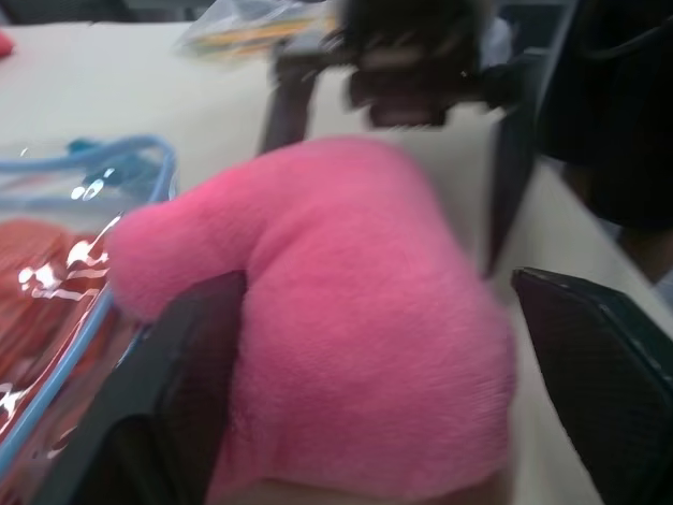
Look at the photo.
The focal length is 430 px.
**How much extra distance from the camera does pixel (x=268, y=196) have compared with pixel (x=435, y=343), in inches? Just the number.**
0.9

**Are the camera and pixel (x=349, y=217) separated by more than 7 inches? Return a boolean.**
false

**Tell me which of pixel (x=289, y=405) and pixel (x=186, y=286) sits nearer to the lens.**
pixel (x=289, y=405)

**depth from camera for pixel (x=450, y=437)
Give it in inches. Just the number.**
3.0

